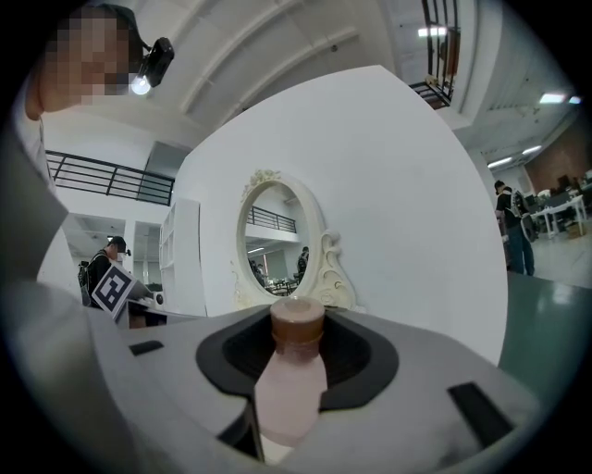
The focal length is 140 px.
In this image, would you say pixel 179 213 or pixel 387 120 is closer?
pixel 387 120

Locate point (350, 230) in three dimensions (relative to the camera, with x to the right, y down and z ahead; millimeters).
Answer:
(197, -18, 497)

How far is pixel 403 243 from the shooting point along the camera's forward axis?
39.3 centimetres

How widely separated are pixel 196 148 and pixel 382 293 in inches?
127.76

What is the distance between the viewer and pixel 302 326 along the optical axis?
0.075 metres

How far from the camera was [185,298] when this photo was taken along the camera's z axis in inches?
40.46

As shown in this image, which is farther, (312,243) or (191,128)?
(191,128)

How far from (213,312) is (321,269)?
45.05 inches

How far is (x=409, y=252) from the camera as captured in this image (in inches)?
14.98

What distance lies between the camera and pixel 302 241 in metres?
0.599

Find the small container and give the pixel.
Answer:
(293,390)

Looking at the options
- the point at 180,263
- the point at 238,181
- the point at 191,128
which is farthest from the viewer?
the point at 191,128

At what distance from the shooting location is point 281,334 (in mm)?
78

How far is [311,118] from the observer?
2.080 ft

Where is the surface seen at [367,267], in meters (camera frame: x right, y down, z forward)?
(0.248, 0.113, 0.451)

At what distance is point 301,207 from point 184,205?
136.3cm

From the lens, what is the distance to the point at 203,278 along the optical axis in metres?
1.186

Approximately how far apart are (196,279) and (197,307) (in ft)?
0.918
